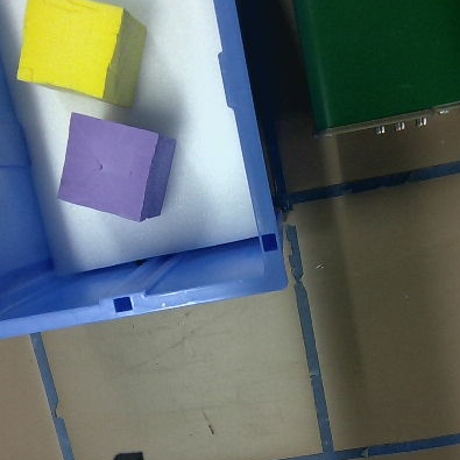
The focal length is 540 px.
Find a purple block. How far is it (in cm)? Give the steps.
Position in the image: (117, 164)
Endpoints: (66, 157), (167, 181)
Span in the image = √((167 - 66)² + (181 - 157)²) = 104 px
Physical span ≈ 7.3 cm
Distance = focal length · physical span / span in the image = 540 · 7.3 / 104 = 37.9 cm
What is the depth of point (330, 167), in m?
0.442
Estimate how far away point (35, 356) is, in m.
0.491
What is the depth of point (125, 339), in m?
0.483
